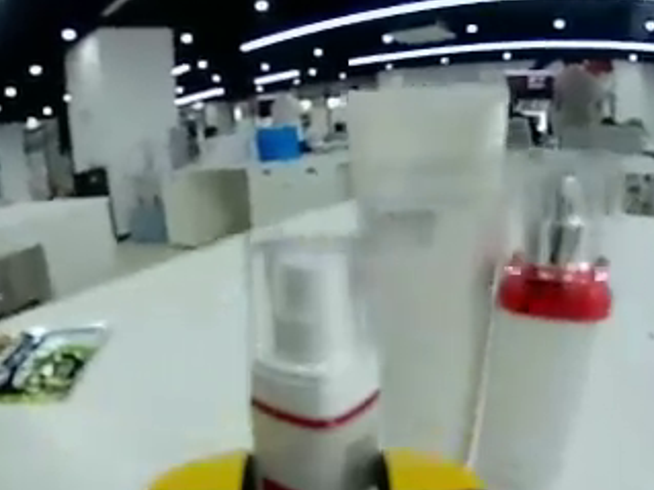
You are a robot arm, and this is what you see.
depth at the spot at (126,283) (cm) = 57.1
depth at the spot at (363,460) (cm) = 9.7
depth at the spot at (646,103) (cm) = 411.1
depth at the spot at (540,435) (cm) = 11.4
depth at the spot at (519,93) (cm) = 419.8
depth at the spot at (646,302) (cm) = 35.0
